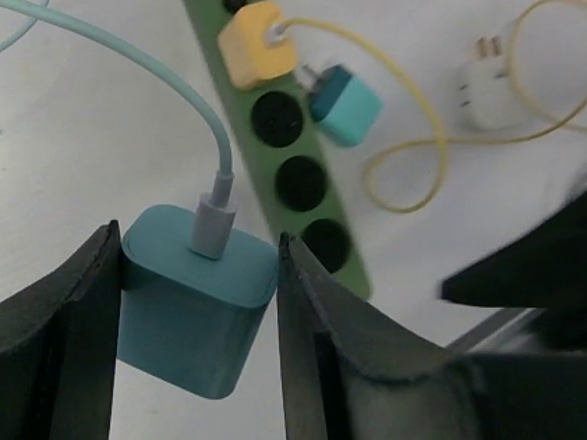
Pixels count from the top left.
The yellow plug located at <260, 56> reaches the green power strip located at <275, 128> after moving, by the camera's directions, 1 cm right, 4 cm down and 5 cm forward.
To get the green power strip located at <275, 128> to the position of the teal plug located at <346, 107>, move it in camera terms 5 cm right, 2 cm up and 2 cm forward.
